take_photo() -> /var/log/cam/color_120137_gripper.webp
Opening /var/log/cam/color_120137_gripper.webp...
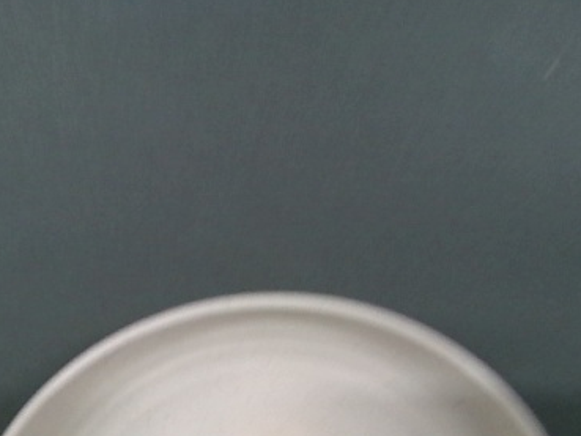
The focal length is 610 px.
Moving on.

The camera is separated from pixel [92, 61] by twenty centimetres.
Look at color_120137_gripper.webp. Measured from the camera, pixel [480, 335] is twenty-one centimetres away.
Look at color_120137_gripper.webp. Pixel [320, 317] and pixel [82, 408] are eight centimetres apart.
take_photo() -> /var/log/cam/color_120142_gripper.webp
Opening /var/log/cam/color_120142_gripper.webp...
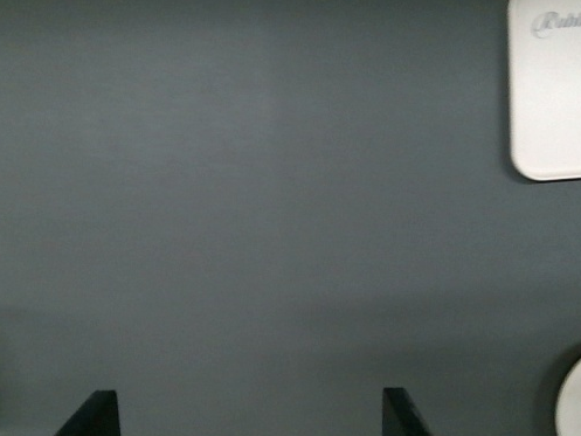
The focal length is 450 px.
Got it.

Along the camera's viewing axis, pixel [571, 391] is fifty-three centimetres out.
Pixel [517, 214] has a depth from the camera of fifty-three centimetres.
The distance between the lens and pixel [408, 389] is fifty-five centimetres.
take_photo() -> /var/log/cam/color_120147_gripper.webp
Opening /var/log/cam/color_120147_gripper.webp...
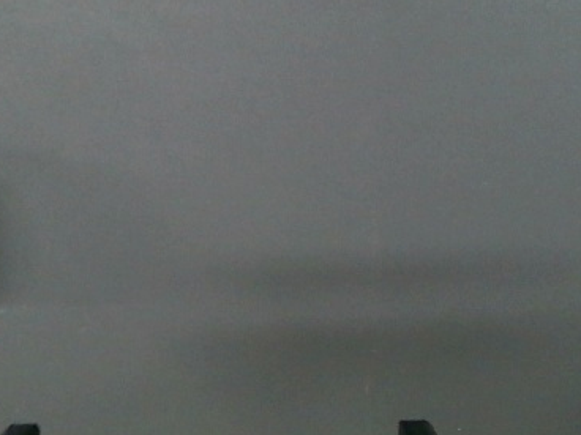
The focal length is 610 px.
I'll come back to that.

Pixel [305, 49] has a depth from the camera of fifty-eight centimetres.
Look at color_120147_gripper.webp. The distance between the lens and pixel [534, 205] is sixty-three centimetres.
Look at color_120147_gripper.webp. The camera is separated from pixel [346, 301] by sixty-four centimetres.
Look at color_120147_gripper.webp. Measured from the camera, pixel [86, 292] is sixty-one centimetres away.
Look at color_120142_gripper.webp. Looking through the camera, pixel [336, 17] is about fifty-two centimetres away.
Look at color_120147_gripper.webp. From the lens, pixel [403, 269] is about sixty-four centimetres away.
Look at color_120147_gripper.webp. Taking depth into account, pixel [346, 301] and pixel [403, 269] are seven centimetres apart.
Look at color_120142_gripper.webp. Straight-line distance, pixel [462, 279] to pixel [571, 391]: nineteen centimetres.
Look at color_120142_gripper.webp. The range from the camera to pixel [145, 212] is fifty-three centimetres.
